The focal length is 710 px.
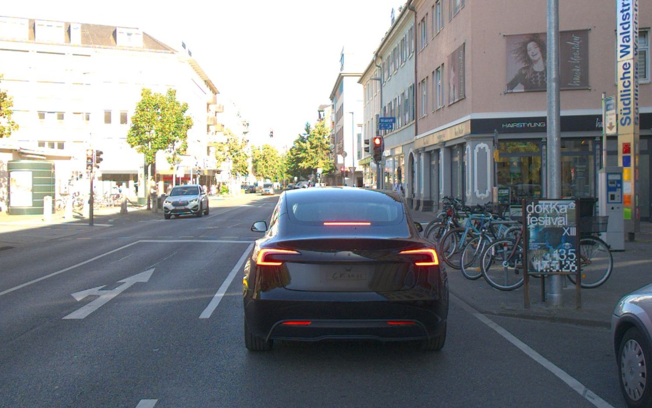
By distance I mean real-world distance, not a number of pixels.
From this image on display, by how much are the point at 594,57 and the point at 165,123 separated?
2690 centimetres

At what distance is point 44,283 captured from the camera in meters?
11.2

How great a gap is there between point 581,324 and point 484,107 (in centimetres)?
2023

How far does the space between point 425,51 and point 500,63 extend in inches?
402

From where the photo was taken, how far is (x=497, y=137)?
25.2m

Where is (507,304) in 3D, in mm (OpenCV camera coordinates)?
(2224, 1172, 8714)

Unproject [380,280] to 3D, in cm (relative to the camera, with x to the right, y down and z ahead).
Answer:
(44, 59, 576)

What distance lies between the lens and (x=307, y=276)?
5.70 meters

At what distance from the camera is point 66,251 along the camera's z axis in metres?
17.2

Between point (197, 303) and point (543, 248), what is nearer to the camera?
point (543, 248)

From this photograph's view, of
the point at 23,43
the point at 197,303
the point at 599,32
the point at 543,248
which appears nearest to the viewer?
the point at 543,248

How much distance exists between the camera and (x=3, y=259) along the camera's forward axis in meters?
15.9

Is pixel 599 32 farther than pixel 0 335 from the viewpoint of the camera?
Yes

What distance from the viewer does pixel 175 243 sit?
1825 centimetres

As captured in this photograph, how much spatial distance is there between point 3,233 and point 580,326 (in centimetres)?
2143

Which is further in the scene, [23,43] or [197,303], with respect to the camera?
[23,43]

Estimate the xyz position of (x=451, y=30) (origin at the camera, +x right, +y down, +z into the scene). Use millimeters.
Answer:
(5508, -7270, 30875)

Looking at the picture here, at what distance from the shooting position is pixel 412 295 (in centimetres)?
582

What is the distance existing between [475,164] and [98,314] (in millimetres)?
20958

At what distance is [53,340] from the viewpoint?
22.7 ft

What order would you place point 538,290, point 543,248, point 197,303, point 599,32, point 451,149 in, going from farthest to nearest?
1. point 451,149
2. point 599,32
3. point 538,290
4. point 197,303
5. point 543,248

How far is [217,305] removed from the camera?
9.05 m

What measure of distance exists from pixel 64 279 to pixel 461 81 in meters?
20.6
